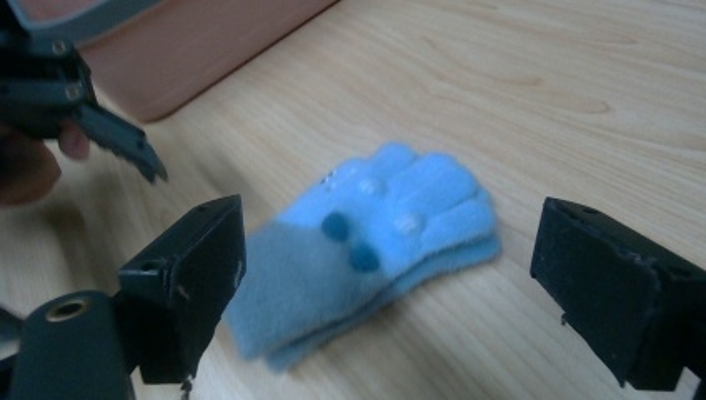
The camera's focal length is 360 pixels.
please estimate depth for the spot at <563, 114> Around 20.7 cm.
the depth at the spot at <287, 54>? Around 30.7 cm.
From the camera's viewpoint, is the spot at <558, 147> closer in than the spot at <180, 272>? No.
If you stretched a string from the spot at <287, 54> straight to the spot at <558, 147>, how long would it be? Around 22.3 cm.
How far does the camera sit from the spot at <625, 74>? Around 21.5 cm.
how far apart the spot at <382, 47> and the spot at <625, 74> Around 16.2 cm.
From the camera, how far is the spot at <618, 119>? Around 19.7 cm.
Is the spot at <382, 47> less than 40 cm away from where the picture was taken? Yes.
